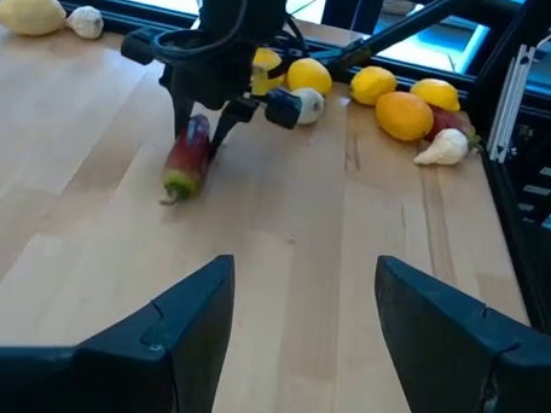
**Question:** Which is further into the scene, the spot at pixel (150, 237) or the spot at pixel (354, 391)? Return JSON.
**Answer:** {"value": "spot at pixel (150, 237)"}

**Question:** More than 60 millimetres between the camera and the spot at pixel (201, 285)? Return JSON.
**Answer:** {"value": true}

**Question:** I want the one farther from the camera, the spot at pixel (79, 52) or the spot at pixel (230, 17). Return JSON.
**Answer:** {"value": "spot at pixel (79, 52)"}

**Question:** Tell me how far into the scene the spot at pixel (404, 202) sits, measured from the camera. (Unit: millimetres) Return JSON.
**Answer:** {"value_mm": 447}

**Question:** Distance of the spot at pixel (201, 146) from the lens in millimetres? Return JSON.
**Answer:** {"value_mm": 402}

